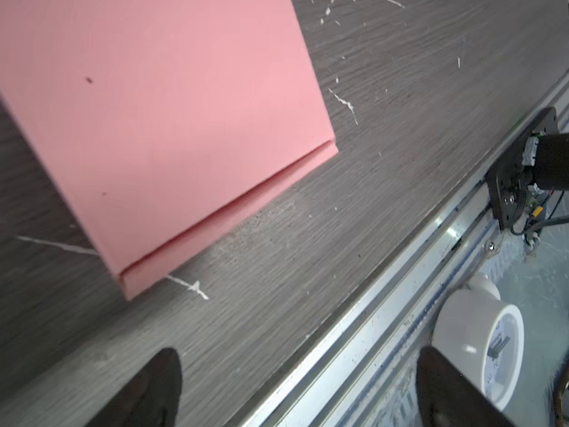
**Question:** depth of the spot at (164, 69)
**Answer:** Approx. 3.8 inches

**Question:** Tell me the distance from the viewpoint to the spot at (374, 81).
**Answer:** Approx. 8.3 inches

**Question:** Depth to the box at (139, 88), please.
**Answer:** Approx. 3.7 inches

**Question:** From the camera, how far is the spot at (559, 395)?
**Answer:** Approx. 18.7 inches

**Question:** The spot at (143, 97) and the spot at (522, 8): how much farther off is the second one?
**Answer:** Approx. 9.7 inches

**Question:** the spot at (550, 67) or the spot at (427, 300) nearer to camera
**Answer:** The spot at (427, 300)

